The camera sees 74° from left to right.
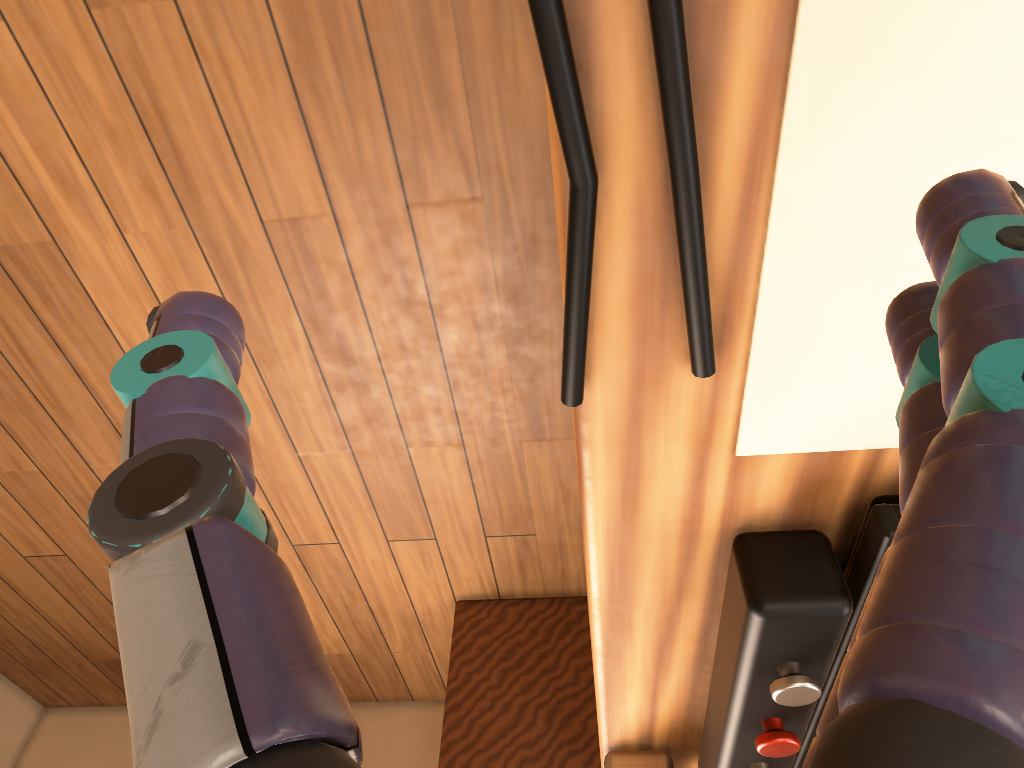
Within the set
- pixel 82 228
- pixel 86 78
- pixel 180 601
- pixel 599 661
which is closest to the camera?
pixel 180 601

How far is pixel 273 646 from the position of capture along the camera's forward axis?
6.5cm

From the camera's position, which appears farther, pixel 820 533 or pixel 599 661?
pixel 599 661

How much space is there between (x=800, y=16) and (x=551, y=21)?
13.1 cm

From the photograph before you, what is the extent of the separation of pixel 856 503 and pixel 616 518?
0.710ft

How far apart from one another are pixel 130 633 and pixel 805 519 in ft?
2.153

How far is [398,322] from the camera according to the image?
142.1 centimetres

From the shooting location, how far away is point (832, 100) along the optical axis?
38.5cm

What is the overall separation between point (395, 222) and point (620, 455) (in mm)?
831

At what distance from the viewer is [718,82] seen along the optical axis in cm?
38.5

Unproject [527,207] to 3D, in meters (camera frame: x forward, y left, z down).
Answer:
(1.240, -0.028, -0.321)

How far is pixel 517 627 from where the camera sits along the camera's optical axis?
2.013 meters

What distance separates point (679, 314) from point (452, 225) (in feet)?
2.787

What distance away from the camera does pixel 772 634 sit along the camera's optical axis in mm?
602

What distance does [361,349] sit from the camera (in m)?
1.472

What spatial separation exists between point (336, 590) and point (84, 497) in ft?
2.441

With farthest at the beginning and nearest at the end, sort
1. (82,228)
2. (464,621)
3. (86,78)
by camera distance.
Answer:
(464,621)
(82,228)
(86,78)

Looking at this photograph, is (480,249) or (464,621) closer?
(480,249)

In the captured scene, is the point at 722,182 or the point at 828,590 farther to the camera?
the point at 828,590

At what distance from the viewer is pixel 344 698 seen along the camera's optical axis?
67mm

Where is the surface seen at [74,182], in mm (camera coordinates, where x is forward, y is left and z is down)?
(1238, 794, -366)

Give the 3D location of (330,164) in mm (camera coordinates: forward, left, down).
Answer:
(1199, 319, -386)

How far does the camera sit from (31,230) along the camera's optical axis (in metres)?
1.307
